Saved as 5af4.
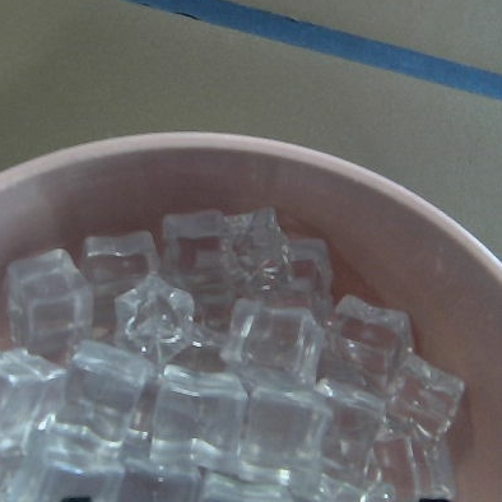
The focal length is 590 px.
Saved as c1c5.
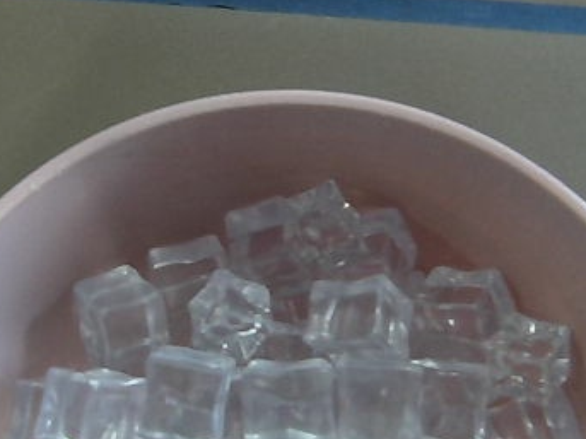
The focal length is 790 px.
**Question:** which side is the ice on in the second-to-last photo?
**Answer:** Left

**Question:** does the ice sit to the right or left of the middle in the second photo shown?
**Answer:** Left

